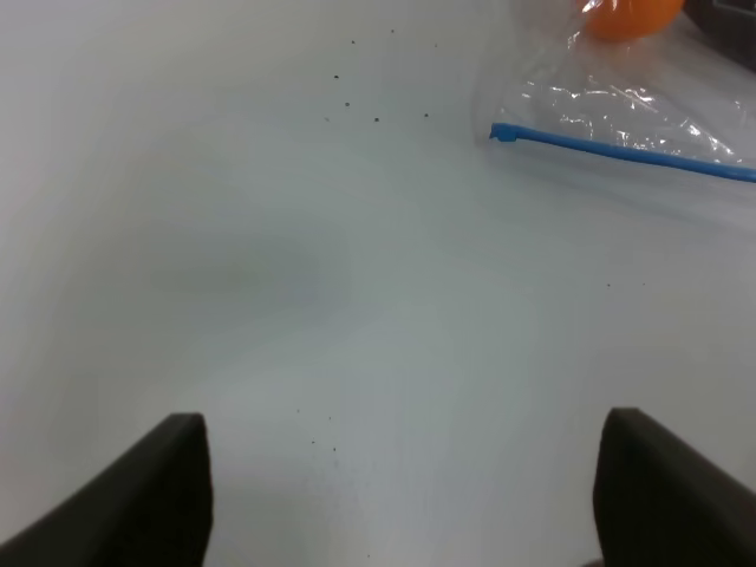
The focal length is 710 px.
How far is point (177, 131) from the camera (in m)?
0.461
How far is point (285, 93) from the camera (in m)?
0.484
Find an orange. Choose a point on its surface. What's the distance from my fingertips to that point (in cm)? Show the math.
Where the fingertips would meet: pixel (404, 462), depth ≈ 12.4 cm
Orange: pixel (632, 18), depth ≈ 52.4 cm
Forward = object depth − fingertip depth = 52.4 − 12.4 = 40.0 cm
Right of the fingertips ≈ 17.6 cm
Down from the fingertips ≈ -22.5 cm
Total distance = √(forward² + right² + down²) = √(40.0² + 17.6² + (-22.5)²) = 49.2 cm
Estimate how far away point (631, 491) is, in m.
0.107
